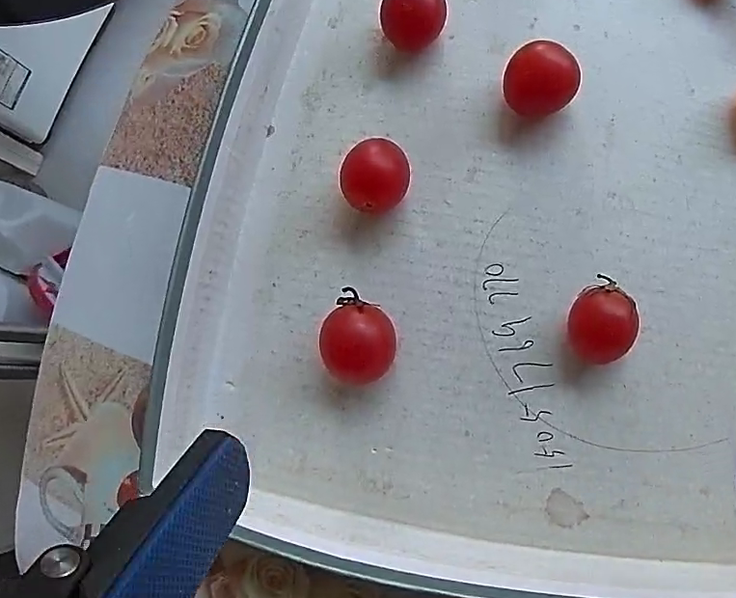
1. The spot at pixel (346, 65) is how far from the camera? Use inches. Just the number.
7.6
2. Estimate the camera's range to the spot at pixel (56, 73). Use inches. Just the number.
32.0
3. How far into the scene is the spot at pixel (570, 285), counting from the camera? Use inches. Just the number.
6.6
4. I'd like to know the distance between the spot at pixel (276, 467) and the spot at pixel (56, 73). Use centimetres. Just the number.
88.8
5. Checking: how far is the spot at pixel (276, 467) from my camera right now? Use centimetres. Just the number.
18.1
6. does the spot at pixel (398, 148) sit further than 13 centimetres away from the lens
Yep.
